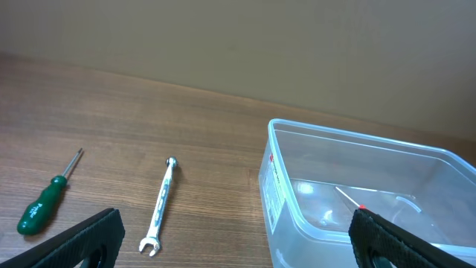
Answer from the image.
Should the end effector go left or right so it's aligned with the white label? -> right
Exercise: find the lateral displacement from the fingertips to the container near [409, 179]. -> 11.2 inches to the right
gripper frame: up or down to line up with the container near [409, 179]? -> down
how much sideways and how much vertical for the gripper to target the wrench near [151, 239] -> 3.5 inches to the left, 5.2 inches down
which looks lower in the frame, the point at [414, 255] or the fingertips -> the point at [414, 255]
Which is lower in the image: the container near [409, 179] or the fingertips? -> the fingertips
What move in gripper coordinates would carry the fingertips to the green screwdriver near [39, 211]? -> 7.9 inches to the left, 4.0 inches down, 4.3 inches forward
